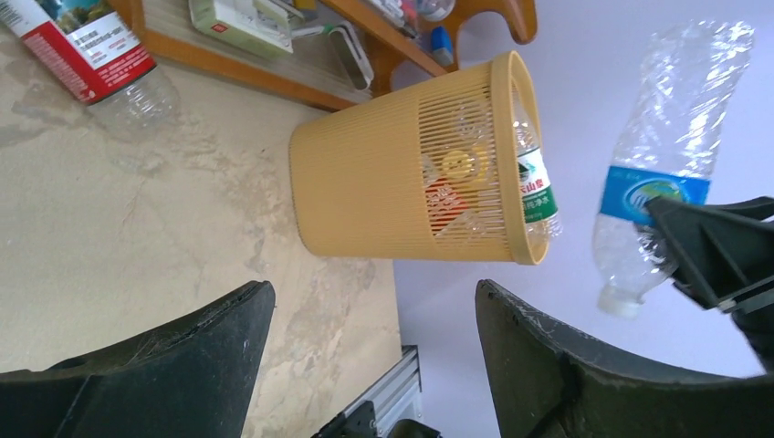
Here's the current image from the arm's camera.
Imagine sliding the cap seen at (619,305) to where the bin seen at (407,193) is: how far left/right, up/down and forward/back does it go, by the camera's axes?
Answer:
6.5 in to the left, 3.9 in up and 5.2 in forward
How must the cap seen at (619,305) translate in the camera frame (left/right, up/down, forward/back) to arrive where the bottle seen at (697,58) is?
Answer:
1.4 in to the right, 7.2 in up and 1.4 in back
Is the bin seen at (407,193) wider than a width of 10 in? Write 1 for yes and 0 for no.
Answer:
0
